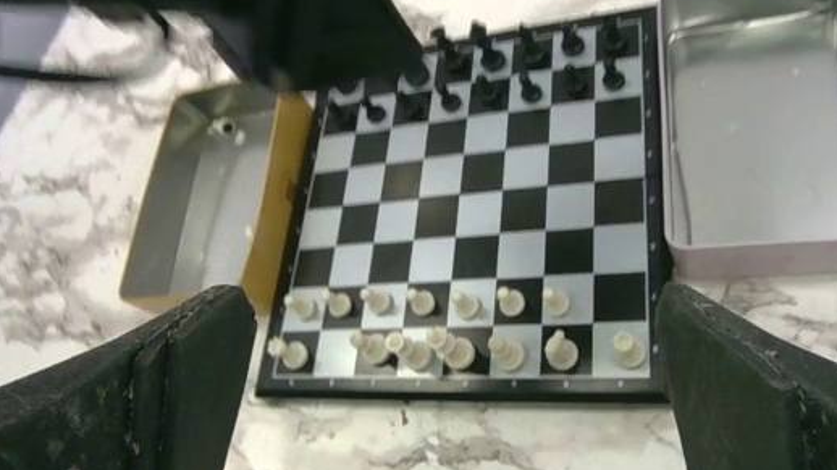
<question>how far is the hand from the board at 493,194 at the finger tips</question>
<answer>13.1 inches.</answer>
<question>What is the forward (approach-axis) distance from the jaw tips to the silver metal tray at 773,173?</question>
<answer>8.4 inches.</answer>
<question>What side-to-side motion aligns the claw with the silver metal tray at 773,173?</question>
<answer>Right: 7.5 inches.</answer>
